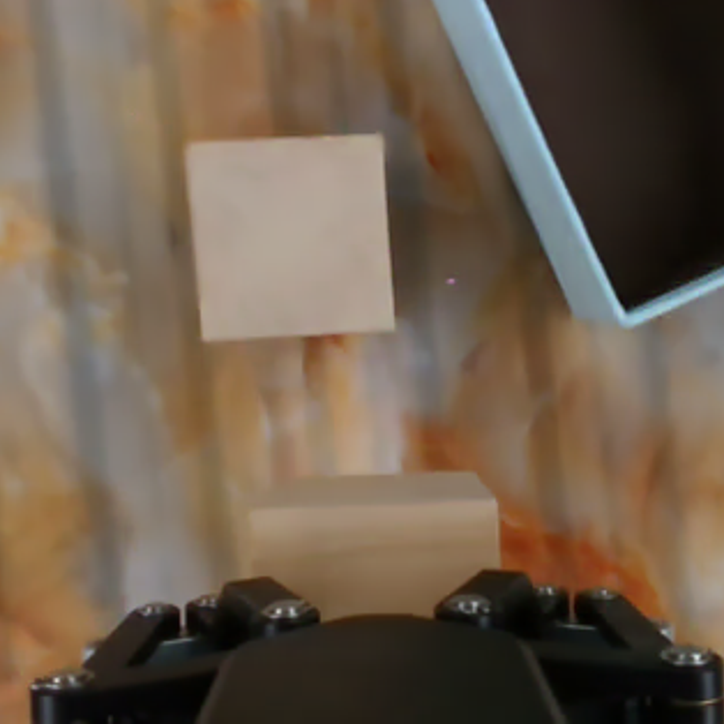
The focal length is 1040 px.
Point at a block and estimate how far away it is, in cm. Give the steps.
Location: (291, 236)
Edge pixels: (285, 140), (296, 336)
Size in pixels = √((296 − 285)² + (336 − 140)²) = 196 px
True size ≈ 5.7 cm
Distance from the camera = focal length × true size / size in pixels = 1040 × 5.7 / 196 = 30.2 cm
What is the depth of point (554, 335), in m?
0.365
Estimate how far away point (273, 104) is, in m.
0.363
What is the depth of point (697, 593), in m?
0.367
